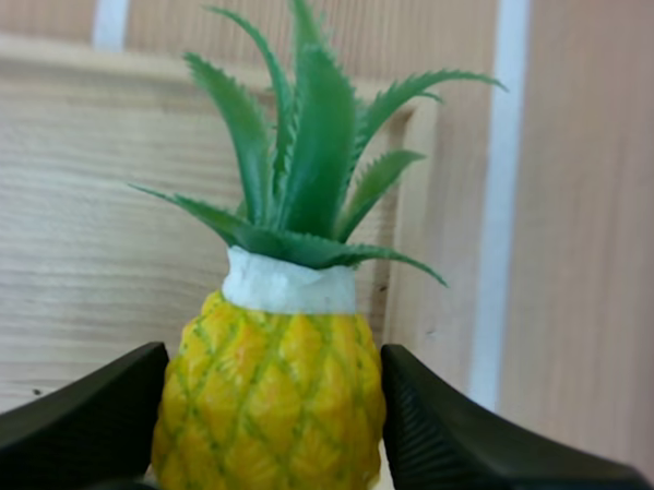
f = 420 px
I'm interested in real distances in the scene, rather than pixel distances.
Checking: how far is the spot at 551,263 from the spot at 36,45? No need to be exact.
The distance of the spot at 551,263 from the spot at 36,45 is about 0.21 m.
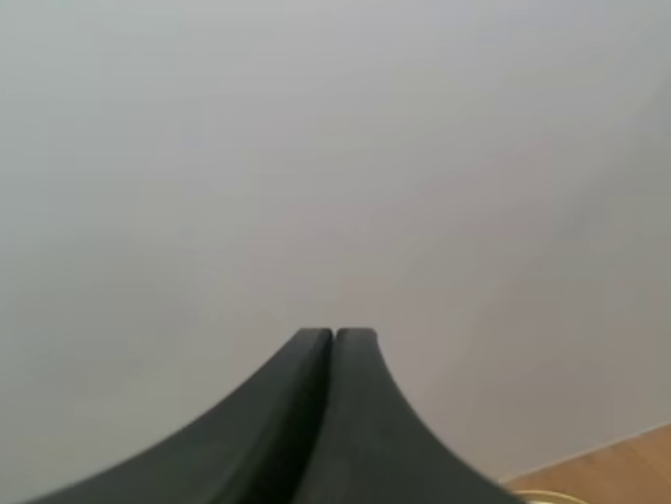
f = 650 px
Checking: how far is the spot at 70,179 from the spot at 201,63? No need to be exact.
The distance of the spot at 70,179 from the spot at 201,63 is about 0.16 m.
